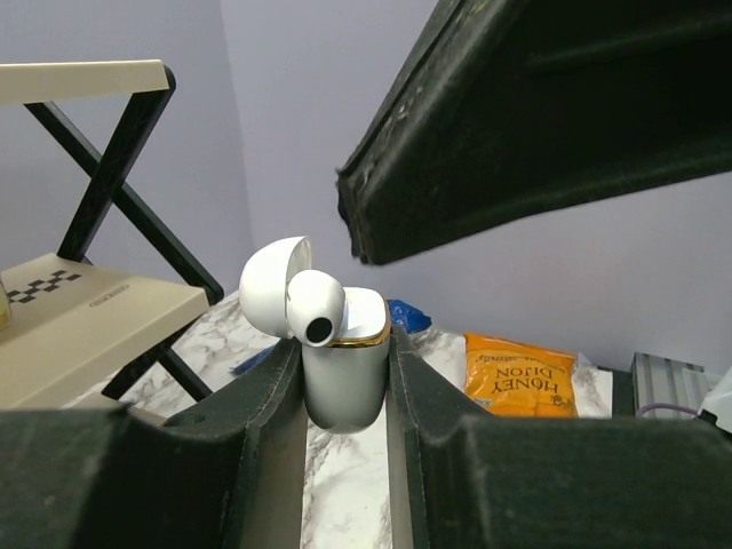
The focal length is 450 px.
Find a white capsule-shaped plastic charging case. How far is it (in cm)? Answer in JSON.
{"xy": [341, 325], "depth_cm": 11.0}
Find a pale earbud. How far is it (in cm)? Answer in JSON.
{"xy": [316, 309], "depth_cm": 9.8}
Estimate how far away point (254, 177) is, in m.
0.899
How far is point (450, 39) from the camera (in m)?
0.064
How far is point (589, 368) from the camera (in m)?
0.685
